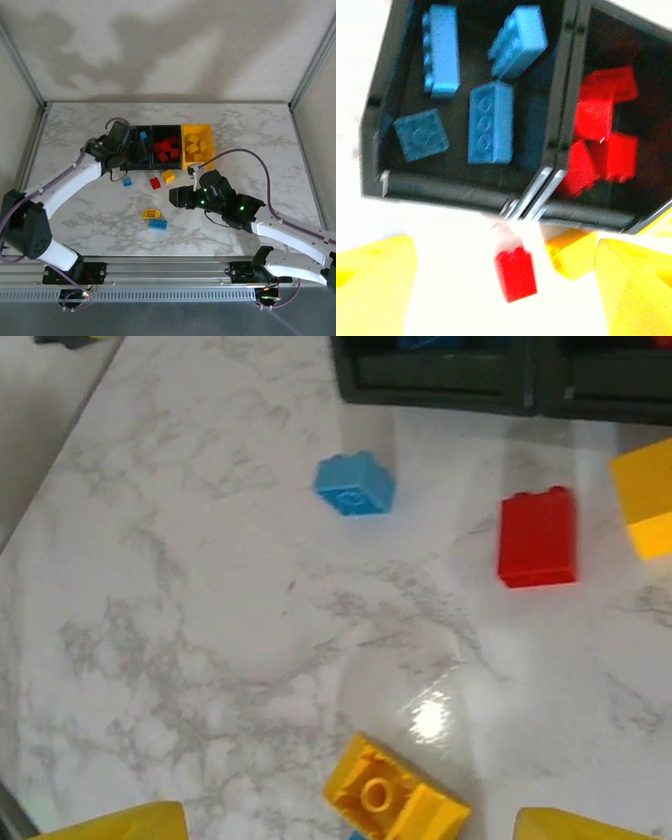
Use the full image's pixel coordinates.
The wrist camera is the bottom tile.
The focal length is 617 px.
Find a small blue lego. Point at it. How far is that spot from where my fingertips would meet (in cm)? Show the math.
Where the fingertips would meet: at (350, 836), depth ≈ 9.3 cm
Small blue lego: at (355, 485), depth ≈ 31.4 cm
Ahead = object depth − fingertip depth = 31.4 − 9.3 = 22.1 cm
Right of the fingertips ≈ 0.4 cm
Down from the fingertips ≈ -9.4 cm
Straight-line distance = √(ahead² + right² + down²) = √(22.1² + 0.4² + (-9.4)²) = 24.0 cm
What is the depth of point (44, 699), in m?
0.450
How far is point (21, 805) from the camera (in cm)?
42.4
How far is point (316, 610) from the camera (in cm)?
33.8
